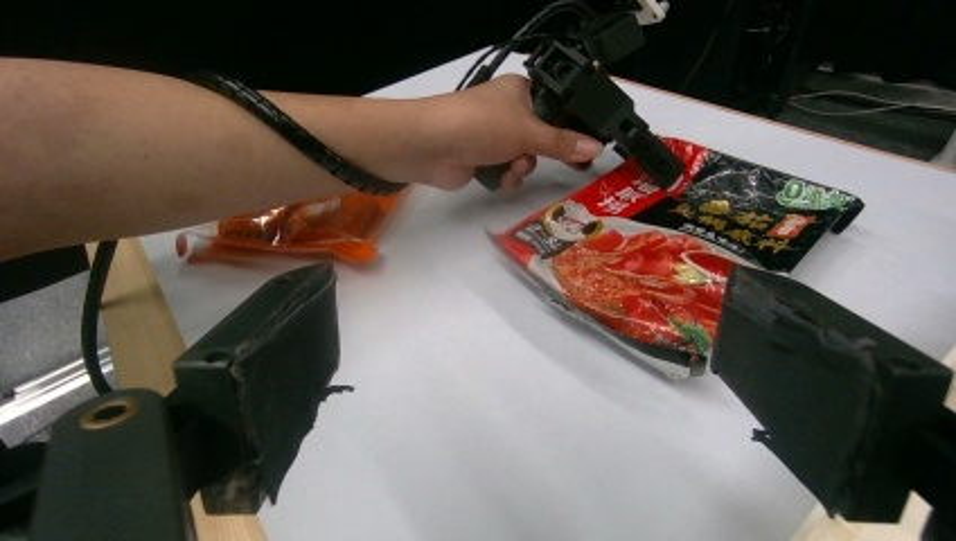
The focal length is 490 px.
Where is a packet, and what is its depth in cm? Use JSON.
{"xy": [328, 226], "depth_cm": 36.7}
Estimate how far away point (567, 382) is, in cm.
26.6
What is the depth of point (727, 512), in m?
0.208
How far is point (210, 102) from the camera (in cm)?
26.3
